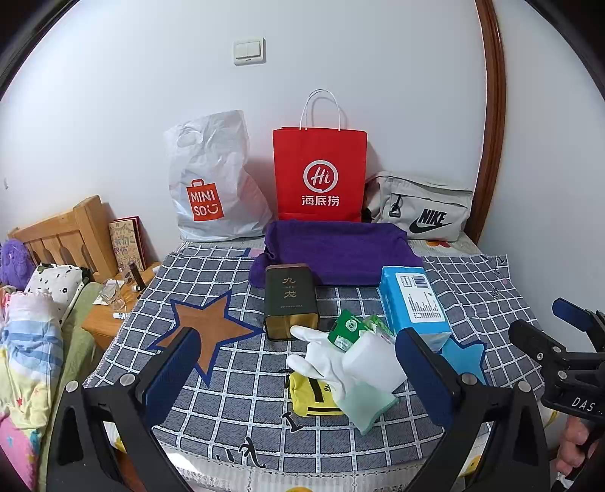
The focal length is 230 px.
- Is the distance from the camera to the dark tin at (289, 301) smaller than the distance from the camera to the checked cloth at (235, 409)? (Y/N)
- N.
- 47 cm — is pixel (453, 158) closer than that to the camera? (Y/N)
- N.
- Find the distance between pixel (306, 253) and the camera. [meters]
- ~0.540 m.
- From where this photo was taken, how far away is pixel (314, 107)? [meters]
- ~0.537 m.
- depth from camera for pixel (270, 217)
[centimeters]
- ~62.0 cm.
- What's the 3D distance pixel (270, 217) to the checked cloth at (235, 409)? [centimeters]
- ~48.3 cm.
